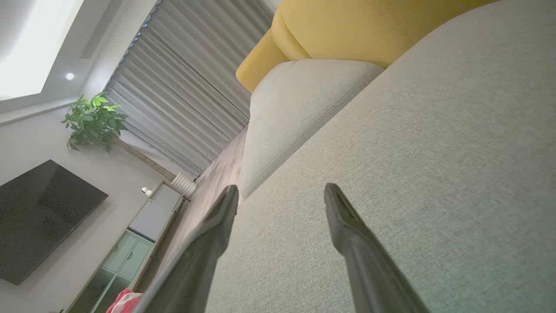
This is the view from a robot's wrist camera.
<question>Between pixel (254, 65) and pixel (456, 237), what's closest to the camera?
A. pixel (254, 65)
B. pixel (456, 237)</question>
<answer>B</answer>
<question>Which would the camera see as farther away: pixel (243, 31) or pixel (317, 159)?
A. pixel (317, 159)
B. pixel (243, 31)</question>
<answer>B</answer>
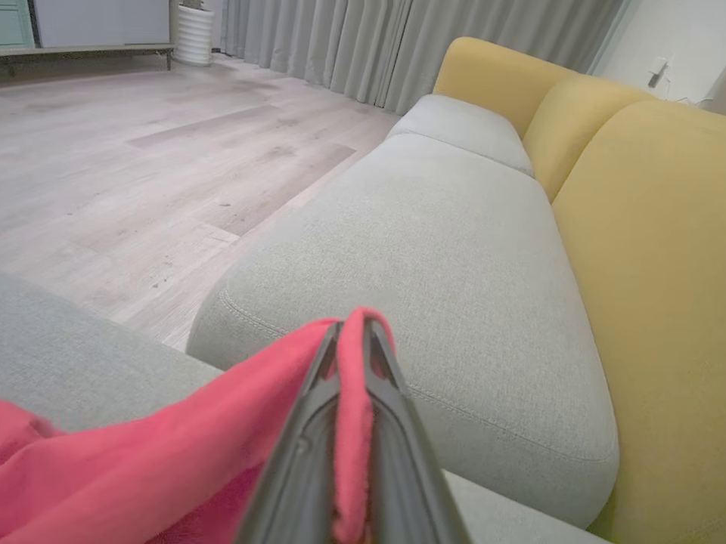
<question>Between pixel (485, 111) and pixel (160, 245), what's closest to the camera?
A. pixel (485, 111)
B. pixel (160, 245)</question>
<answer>B</answer>
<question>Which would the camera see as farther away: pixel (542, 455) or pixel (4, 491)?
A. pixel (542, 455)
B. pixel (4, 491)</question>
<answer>A</answer>
